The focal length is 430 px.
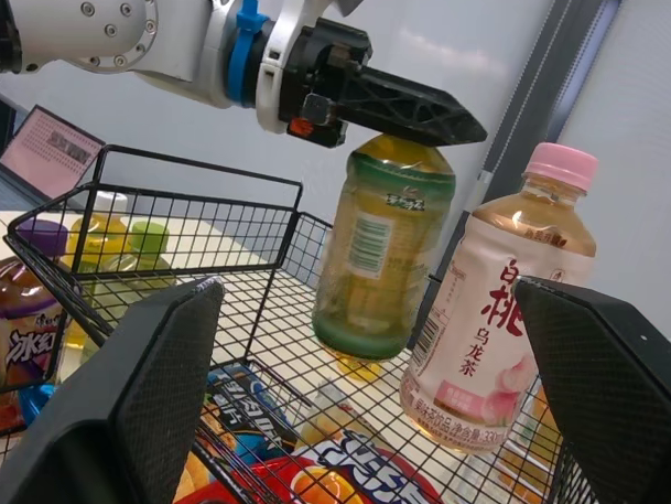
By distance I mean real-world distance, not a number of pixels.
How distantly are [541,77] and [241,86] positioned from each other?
1.978 ft

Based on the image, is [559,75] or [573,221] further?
[559,75]

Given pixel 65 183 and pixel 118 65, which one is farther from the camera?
pixel 65 183

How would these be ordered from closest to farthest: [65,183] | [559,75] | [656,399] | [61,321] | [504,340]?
[656,399], [504,340], [61,321], [559,75], [65,183]

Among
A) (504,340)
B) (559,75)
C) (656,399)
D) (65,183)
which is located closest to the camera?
(656,399)

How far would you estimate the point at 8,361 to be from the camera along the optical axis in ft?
0.85

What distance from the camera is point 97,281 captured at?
0.784ft

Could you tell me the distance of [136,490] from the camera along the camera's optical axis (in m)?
0.06

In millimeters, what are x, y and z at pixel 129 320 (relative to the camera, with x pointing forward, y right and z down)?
(71, -34, 11)

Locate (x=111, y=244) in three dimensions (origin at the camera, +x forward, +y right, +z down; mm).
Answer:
(358, -186, -6)

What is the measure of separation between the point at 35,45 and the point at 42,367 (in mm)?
194

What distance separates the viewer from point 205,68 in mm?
226

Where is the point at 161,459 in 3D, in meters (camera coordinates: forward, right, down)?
(0.069, -0.028, 0.033)

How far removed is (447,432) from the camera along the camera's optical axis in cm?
19.4

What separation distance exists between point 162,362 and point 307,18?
20.0cm

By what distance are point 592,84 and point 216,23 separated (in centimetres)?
62.1

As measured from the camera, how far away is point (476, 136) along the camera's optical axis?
8.34 inches

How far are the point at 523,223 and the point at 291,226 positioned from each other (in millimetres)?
199

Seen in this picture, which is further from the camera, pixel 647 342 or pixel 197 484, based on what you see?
pixel 197 484

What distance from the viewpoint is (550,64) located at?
25.83 inches

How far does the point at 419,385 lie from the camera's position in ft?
0.67

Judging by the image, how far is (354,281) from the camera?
222 mm
